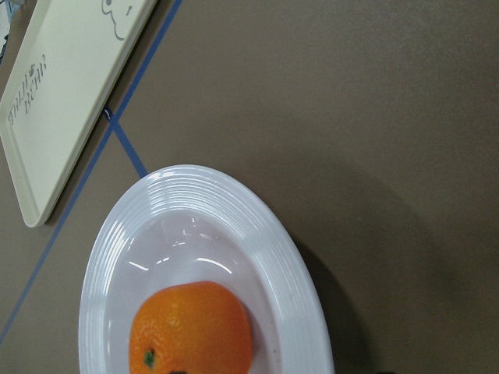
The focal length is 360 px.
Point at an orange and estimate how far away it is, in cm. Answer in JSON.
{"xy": [191, 329], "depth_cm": 18.3}
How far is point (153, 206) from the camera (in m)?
0.252
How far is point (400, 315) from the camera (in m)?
0.172
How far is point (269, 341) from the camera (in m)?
0.200
